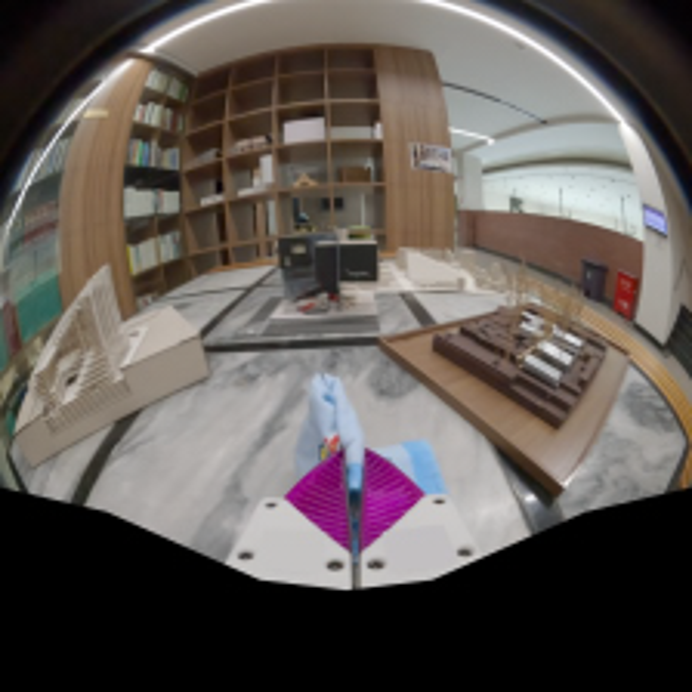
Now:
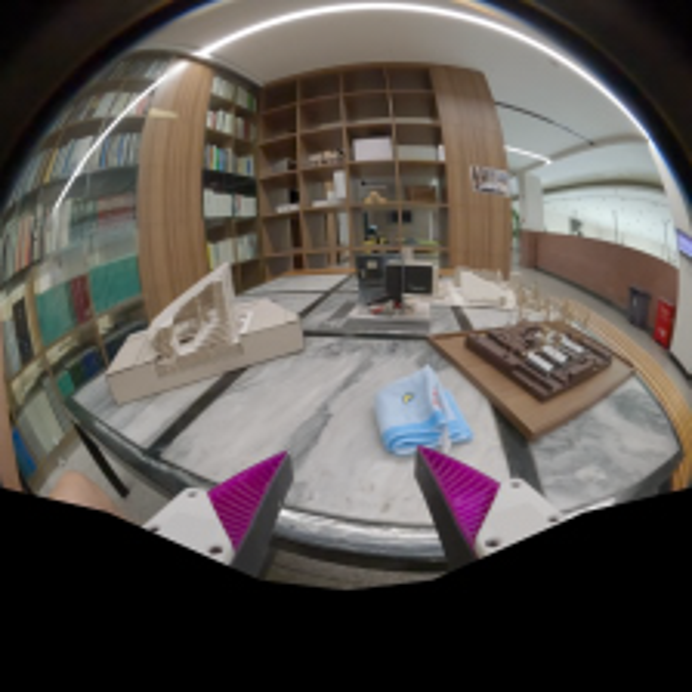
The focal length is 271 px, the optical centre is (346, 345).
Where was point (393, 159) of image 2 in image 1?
[326, 139]
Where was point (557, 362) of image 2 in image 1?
[562, 366]
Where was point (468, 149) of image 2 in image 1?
[407, 127]
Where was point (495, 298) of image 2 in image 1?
[452, 280]
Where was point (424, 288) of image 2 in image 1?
[367, 273]
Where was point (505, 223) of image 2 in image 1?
[447, 201]
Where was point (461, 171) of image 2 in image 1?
[400, 149]
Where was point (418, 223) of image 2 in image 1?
[350, 209]
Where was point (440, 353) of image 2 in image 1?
[400, 364]
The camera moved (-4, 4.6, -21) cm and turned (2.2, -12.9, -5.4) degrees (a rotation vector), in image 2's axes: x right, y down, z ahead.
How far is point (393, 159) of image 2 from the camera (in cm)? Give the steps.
Same point in image 1: (326, 139)
Lens distortion: too large to triangulate
Depth ~ 236.7 cm
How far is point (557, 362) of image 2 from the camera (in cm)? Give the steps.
Same point in image 1: (562, 366)
Lens distortion: too large to triangulate
Depth ~ 46.7 cm
